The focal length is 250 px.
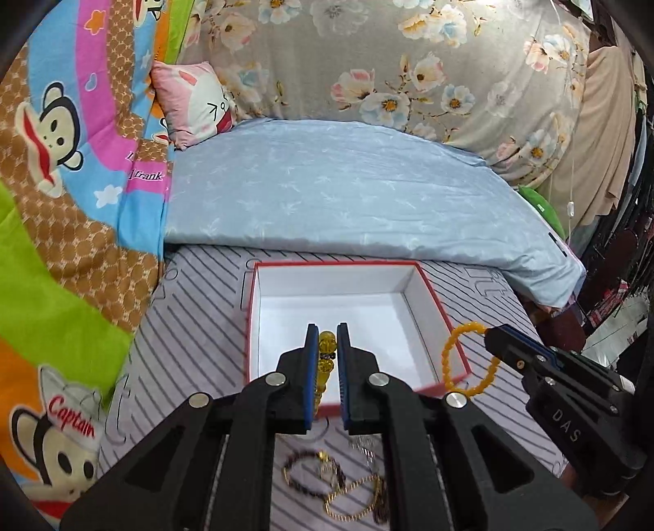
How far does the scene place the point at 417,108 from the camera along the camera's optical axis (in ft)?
3.004

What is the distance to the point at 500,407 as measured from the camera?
0.802ft

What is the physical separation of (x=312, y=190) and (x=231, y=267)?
250mm

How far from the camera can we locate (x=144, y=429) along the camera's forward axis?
177 mm

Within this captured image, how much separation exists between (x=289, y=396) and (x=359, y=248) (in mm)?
365

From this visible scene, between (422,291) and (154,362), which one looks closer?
(154,362)

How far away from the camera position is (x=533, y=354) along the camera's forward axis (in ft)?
0.342

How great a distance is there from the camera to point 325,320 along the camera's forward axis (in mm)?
336

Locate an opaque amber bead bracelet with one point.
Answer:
(469, 363)

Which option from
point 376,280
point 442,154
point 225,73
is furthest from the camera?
point 442,154

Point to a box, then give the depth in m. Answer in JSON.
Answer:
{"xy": [438, 322], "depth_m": 0.294}

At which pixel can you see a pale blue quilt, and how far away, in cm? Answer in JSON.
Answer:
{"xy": [327, 192], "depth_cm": 53.0}

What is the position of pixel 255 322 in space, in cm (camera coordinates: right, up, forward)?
(-8.3, -6.6, 27.7)

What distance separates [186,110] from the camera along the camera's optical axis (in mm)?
619

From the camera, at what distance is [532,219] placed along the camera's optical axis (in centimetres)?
71.7

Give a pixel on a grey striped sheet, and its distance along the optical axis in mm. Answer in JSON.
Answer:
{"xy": [195, 326], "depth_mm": 295}

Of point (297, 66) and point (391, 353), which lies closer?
point (391, 353)

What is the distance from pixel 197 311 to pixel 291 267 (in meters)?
0.148

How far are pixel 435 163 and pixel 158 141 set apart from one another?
96.3 cm

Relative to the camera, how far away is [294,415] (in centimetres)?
6.2

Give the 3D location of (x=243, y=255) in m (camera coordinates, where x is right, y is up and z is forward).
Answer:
(-0.141, 0.018, 0.410)
